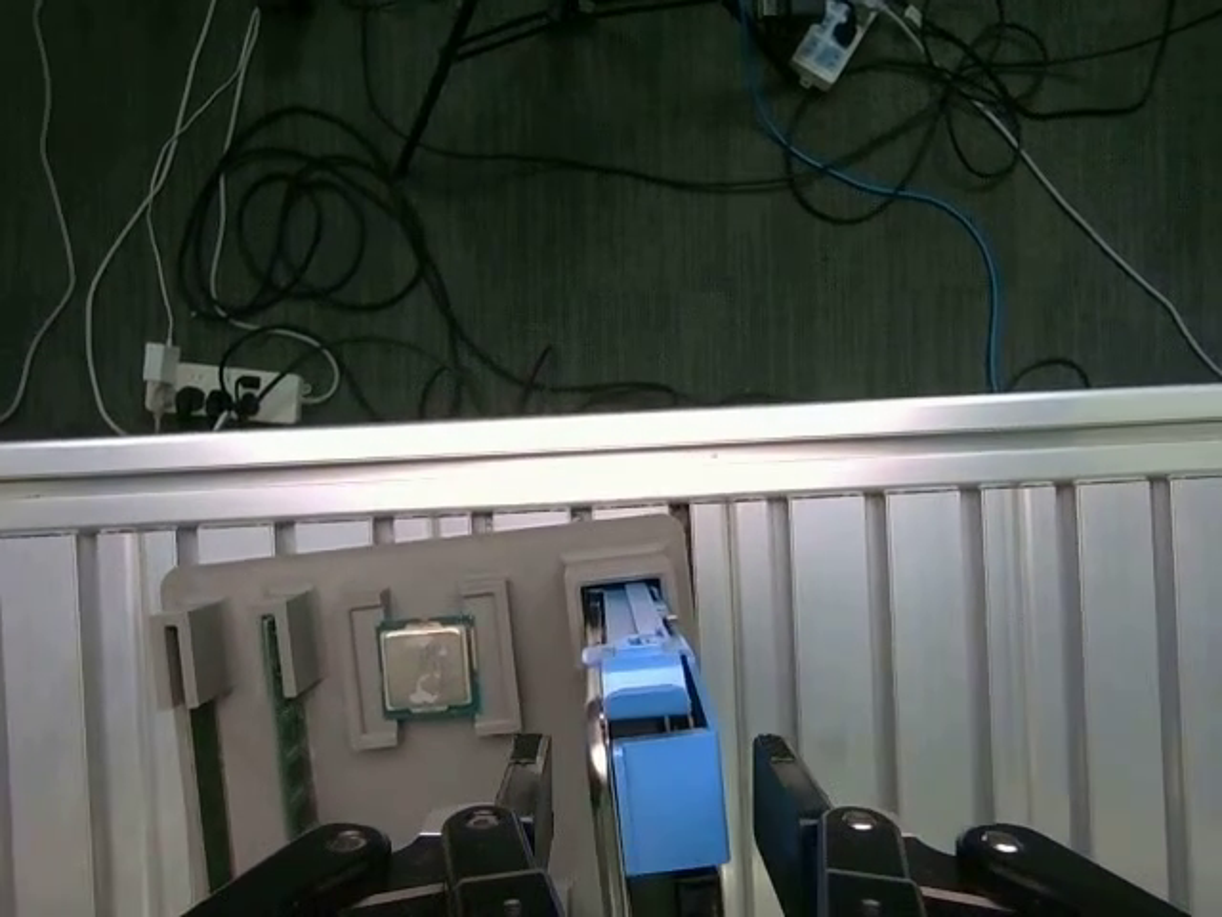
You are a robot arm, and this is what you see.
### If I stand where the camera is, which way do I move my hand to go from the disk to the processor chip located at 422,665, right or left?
left

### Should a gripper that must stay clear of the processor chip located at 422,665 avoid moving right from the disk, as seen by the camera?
no

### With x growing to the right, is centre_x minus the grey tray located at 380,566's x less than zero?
no

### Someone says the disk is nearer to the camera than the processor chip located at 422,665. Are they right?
yes

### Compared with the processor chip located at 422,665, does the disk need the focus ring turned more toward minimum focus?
yes

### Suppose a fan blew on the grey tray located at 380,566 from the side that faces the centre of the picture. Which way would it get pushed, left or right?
left

